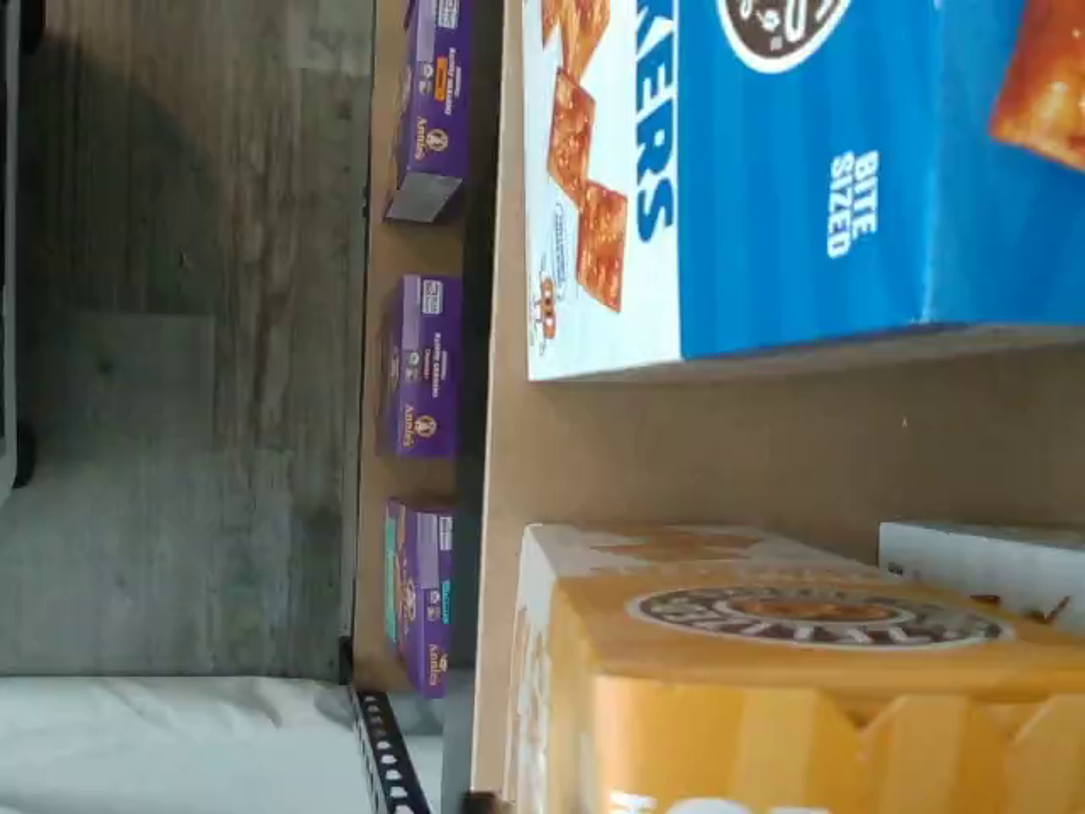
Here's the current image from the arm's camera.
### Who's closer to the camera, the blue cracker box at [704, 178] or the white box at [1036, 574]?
blue cracker box

